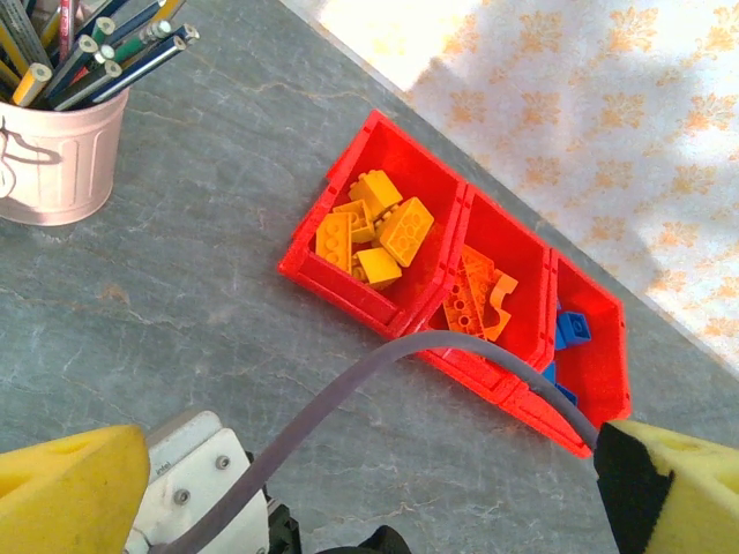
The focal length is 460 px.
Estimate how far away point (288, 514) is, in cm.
23.2
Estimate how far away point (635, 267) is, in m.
0.72
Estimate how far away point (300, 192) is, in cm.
44.5
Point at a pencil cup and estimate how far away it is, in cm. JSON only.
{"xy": [58, 155], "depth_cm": 25.8}
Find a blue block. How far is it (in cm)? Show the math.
Position in the image: (570, 322)
Endpoints: (568, 312), (578, 344)
Apparent size = sqrt((578 - 568)**2 + (344 - 312)**2) = 34 px
Physical size ~ 3.8 cm
Distance = focal length * physical size / apparent size = 460 * 3.8 / 34 = 51.4 cm
